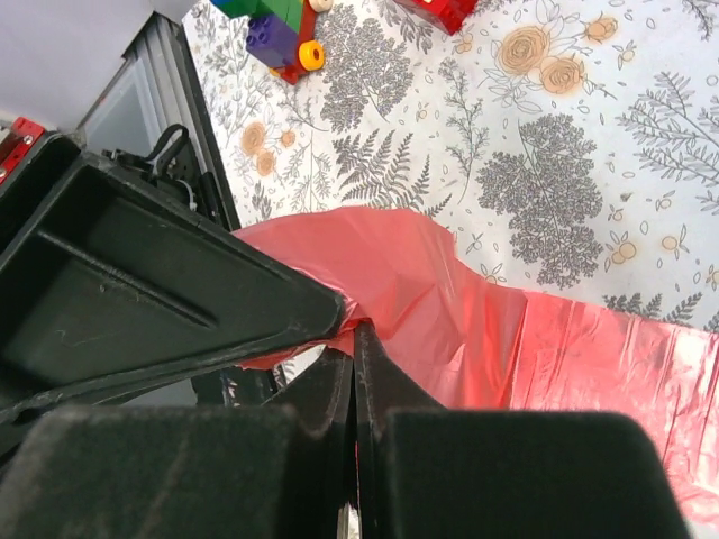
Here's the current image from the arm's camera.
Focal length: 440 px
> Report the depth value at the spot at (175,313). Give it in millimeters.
Approx. 119 millimeters
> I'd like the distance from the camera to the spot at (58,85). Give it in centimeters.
Approx. 69.1 centimeters
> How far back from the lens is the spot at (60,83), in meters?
Approx. 0.688 meters
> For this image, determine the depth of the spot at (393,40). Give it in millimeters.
Approx. 419 millimeters
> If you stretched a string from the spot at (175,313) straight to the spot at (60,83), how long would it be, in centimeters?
Approx. 77.4 centimeters
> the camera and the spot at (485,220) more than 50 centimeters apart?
Nope
